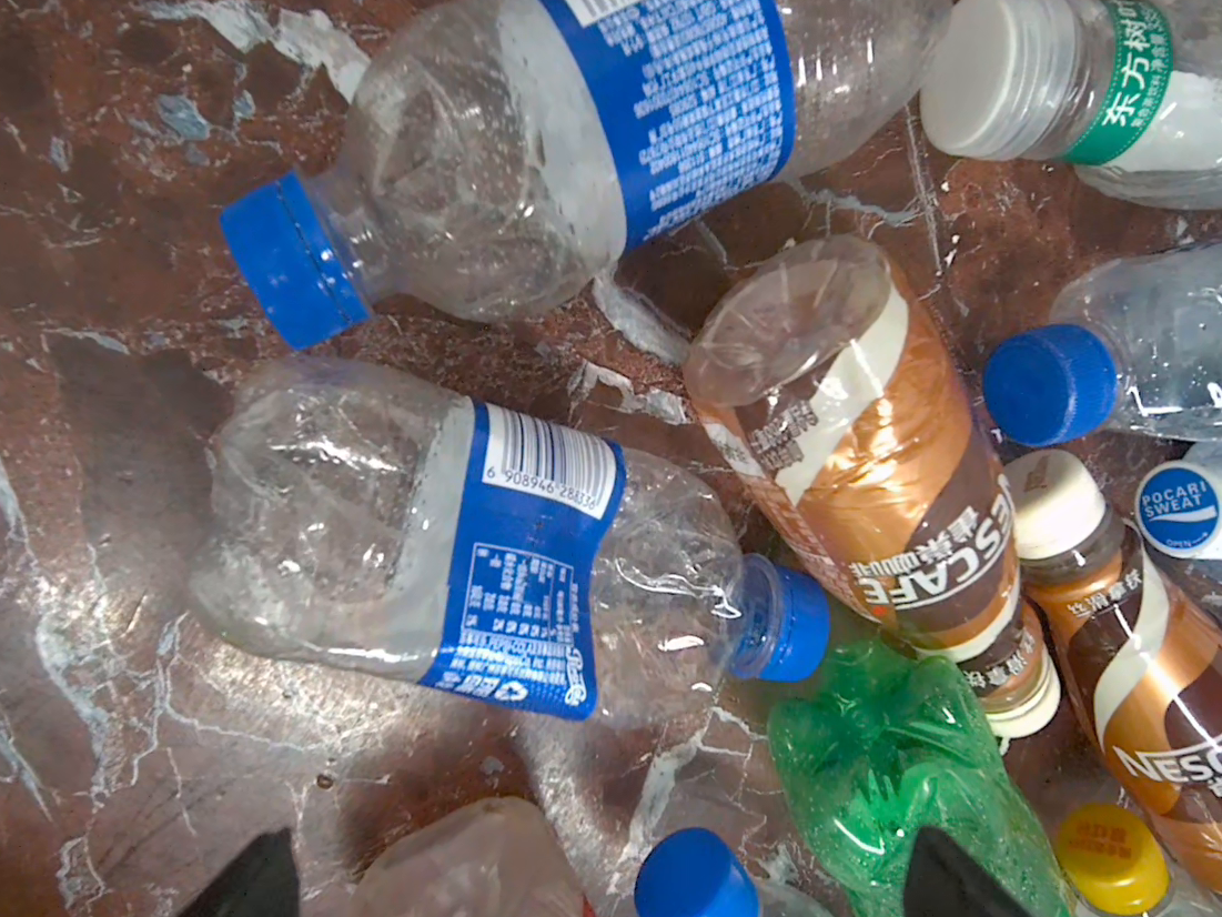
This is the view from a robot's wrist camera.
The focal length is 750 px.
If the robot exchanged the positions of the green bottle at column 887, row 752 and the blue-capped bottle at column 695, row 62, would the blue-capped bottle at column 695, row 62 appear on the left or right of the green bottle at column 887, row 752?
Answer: right
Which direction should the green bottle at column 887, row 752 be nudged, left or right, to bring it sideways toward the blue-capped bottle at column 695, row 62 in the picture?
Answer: left
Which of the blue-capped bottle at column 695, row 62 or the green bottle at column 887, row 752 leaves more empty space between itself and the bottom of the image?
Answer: the blue-capped bottle
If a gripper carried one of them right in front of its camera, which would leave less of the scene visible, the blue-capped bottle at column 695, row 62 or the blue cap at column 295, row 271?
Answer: the blue-capped bottle
